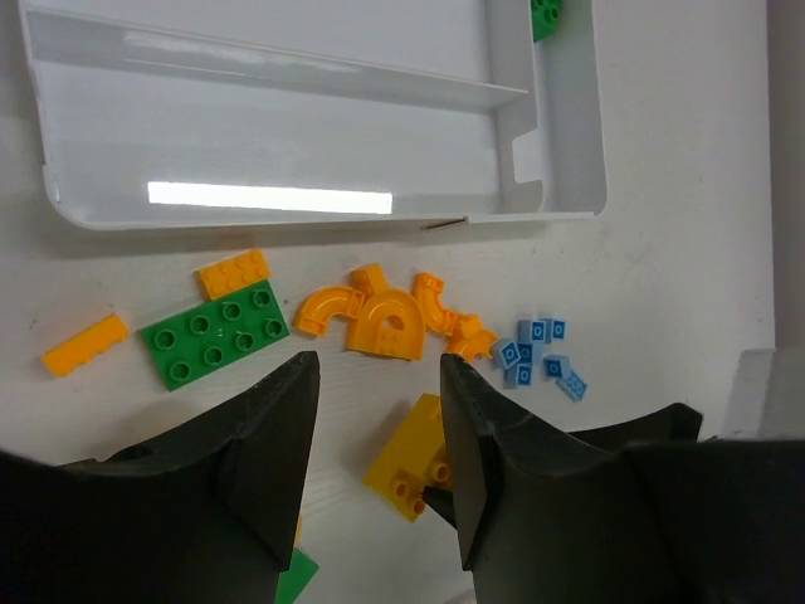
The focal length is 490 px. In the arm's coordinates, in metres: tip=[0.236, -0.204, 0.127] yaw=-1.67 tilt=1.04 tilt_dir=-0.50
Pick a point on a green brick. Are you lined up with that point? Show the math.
Green brick: pixel (219, 332)
Where the gripper would land, going straight down: (266, 348)
Error right in the picture ≈ -0.024 m
Error up in the picture ≈ 0.009 m
Picture right, in the arm's axes = (cos(yaw), sin(yaw)) = (cos(-1.67), sin(-1.67)) = (-0.099, -0.995)
Picture up, in the arm's axes = (-sin(yaw), cos(yaw)) = (0.995, -0.099)
Move = error right × picture right + error up × picture up = -0.024 × (-0.099, -0.995) + 0.009 × (0.995, -0.099) = (0.011, 0.023) m
Goal = tip + move = (0.236, -0.204) + (0.011, 0.023) = (0.247, -0.181) m
Length of the move = √(0.011² + 0.023²) = 0.025 m
Lined up (within 0.02 m)? 0.025 ≥ 0.02, so no
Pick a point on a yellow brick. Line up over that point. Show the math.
Yellow brick: pixel (107, 332)
Where the gripper would land, going straight down: (266, 348)
Error right in the picture ≈ -0.070 m
Error up in the picture ≈ 0.010 m
Picture right, in the arm's axes = (cos(yaw), sin(yaw)) = (cos(-1.67), sin(-1.67)) = (-0.099, -0.995)
Picture up, in the arm's axes = (-sin(yaw), cos(yaw)) = (0.995, -0.099)
Move = error right × picture right + error up × picture up = -0.070 × (-0.099, -0.995) + 0.010 × (0.995, -0.099) = (0.017, 0.069) m
Goal = tip + move = (0.236, -0.204) + (0.017, 0.069) = (0.253, -0.135) m
Length of the move = √(0.017² + 0.069²) = 0.071 m
Lined up to begin with (within 0.02 m)? 0.071 ≥ 0.02, so no
